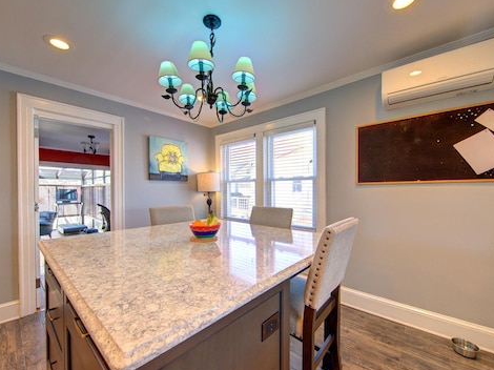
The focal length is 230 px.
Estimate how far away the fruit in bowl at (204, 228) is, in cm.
146.6
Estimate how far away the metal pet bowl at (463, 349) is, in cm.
170.8
